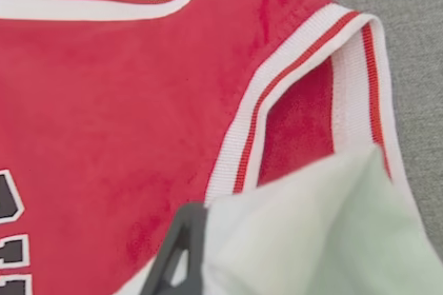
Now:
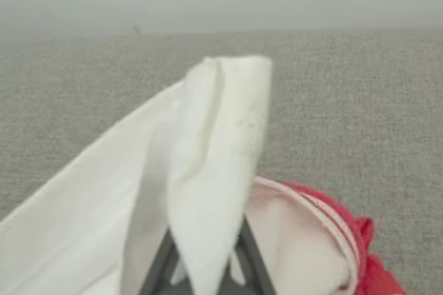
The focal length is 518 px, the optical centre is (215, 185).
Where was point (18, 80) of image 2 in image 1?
out of view
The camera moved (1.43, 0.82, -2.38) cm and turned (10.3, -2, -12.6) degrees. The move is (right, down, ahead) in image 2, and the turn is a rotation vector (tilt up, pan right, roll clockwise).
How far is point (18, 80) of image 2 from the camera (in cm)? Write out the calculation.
In image 1: out of view, so can't triangulate
Estimated depth: about 32.4 cm
